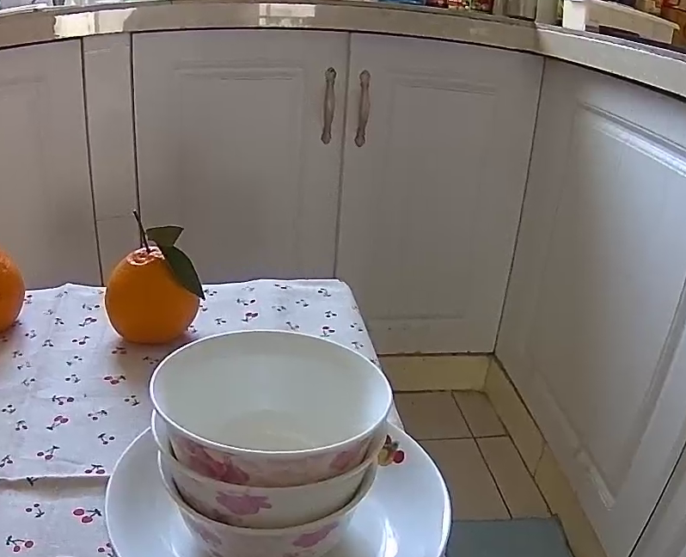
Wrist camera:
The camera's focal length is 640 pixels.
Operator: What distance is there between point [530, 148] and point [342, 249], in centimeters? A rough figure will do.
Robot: 43
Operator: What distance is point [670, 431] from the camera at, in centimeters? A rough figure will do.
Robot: 78
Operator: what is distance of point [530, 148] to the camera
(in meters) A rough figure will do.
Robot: 1.23
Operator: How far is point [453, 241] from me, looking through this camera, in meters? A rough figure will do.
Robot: 1.30
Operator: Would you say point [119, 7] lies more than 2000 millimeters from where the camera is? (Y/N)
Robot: N
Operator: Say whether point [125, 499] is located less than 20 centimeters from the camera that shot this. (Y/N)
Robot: N
